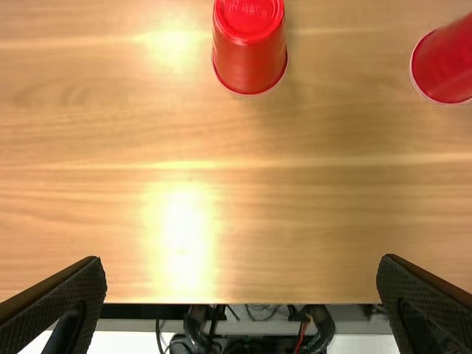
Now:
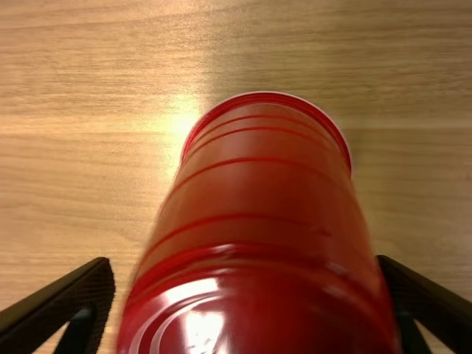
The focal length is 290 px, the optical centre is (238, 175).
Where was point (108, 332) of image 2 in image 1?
[153, 168]
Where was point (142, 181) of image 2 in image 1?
[192, 62]
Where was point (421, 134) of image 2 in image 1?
[313, 36]
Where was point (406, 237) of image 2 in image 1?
[318, 86]
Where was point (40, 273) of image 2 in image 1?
[121, 125]
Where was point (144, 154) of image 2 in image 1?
[195, 49]
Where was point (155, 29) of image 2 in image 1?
out of view
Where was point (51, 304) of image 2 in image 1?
on the gripper
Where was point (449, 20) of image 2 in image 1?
out of view
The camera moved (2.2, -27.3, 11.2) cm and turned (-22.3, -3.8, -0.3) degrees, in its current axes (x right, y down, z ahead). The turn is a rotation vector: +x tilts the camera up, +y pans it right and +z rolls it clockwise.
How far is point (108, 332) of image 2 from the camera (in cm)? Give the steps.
In image 1: (153, 168)
Lens distortion: small
With the camera's turn undone = (153, 168) rotated by (22.3, 3.8, 0.3) degrees = (167, 49)
Shift in y = 49 - 332 = -283 px
Pixels from centre = 49 - 175 = -126 px
Depth = (focal length * move down - pixels from centre * move ahead) / shift = (290 * (-27.3) - (-126) * 11.2) / (-283) = (-7917 - (-1411.2)) / (-283) = -6505.8 / (-283) = 23.0 cm
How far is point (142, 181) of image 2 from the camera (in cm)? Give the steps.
In image 1: (192, 62)
Lens distortion: small
With the camera's turn undone = (192, 62) rotated by (22.3, 3.8, 0.3) degrees = (203, -99)
Shift in y = -99 - 181 = -280 px
Pixels from centre = -99 - 175 = -274 px
Depth = (focal length * move down - pixels from centre * move ahead) / shift = (290 * (-27.3) - (-274) * 11.2) / (-280) = (-7917 - (-3068.8)) / (-280) = -4848.2 / (-280) = 17.3 cm
